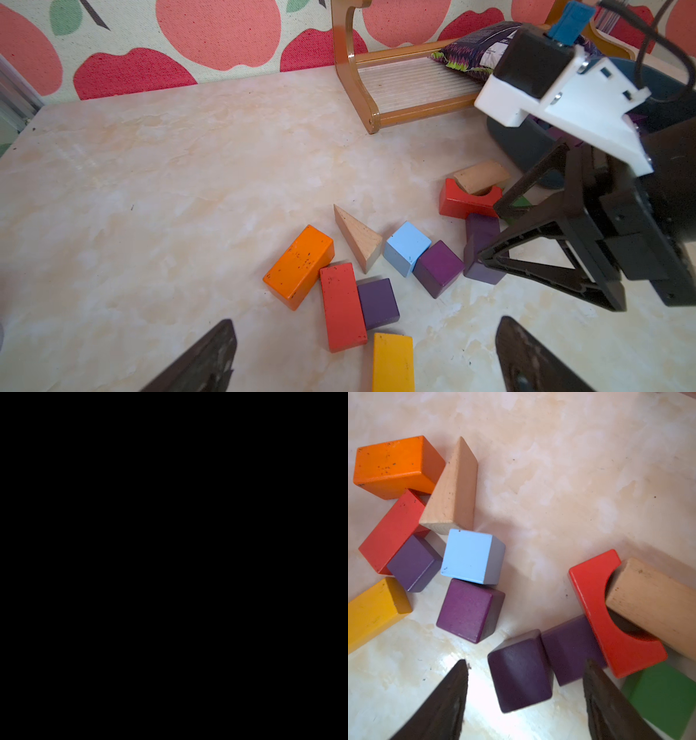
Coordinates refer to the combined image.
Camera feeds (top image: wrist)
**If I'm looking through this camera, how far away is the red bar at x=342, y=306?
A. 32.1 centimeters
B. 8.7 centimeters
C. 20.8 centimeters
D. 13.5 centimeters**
C.

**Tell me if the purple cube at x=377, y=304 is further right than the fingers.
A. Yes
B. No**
A.

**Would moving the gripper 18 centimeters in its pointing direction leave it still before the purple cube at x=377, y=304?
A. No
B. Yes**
A.

